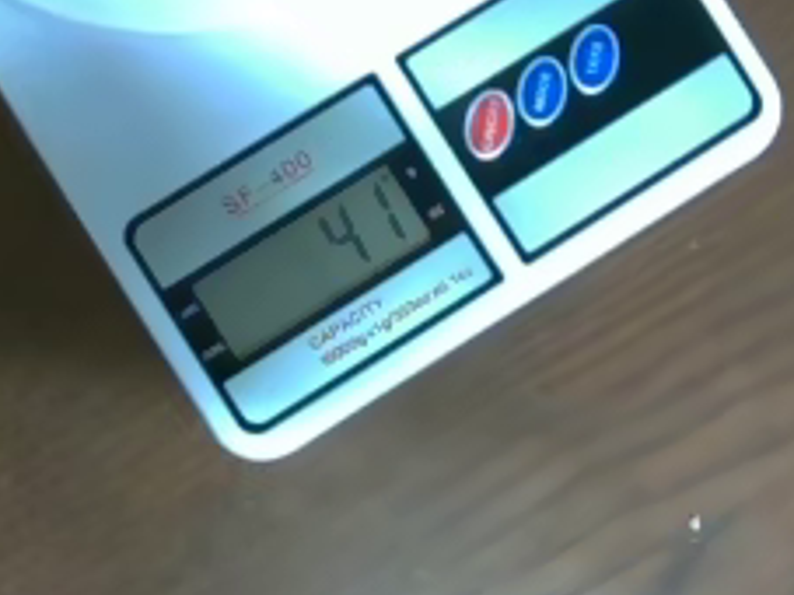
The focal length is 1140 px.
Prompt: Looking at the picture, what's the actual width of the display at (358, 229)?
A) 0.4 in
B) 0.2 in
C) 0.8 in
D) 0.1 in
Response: C

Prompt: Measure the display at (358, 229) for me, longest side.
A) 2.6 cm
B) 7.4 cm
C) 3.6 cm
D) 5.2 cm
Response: D

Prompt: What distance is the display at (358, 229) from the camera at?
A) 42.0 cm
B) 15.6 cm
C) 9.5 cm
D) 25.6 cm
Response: D

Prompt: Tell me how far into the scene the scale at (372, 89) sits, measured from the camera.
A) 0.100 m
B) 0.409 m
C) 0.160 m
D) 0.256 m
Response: D

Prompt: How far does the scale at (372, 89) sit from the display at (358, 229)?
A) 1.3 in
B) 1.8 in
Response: A

